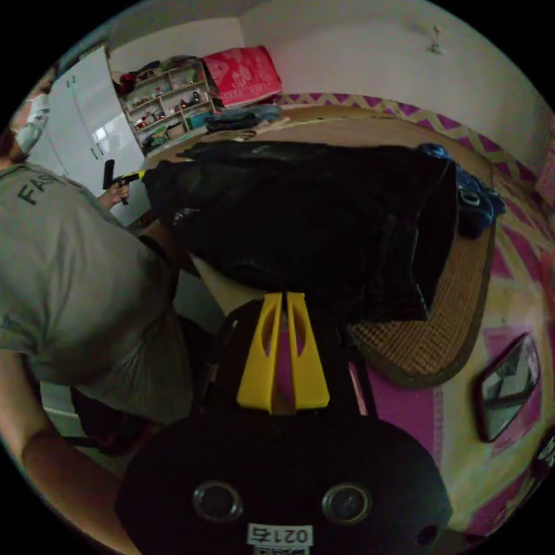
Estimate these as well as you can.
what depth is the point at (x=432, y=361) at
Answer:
6.0 in
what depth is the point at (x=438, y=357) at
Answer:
6.0 in
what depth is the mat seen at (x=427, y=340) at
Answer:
6.7 in
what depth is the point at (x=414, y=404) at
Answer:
5.3 in
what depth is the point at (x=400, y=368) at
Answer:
6.3 in
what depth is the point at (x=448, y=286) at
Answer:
8.1 in
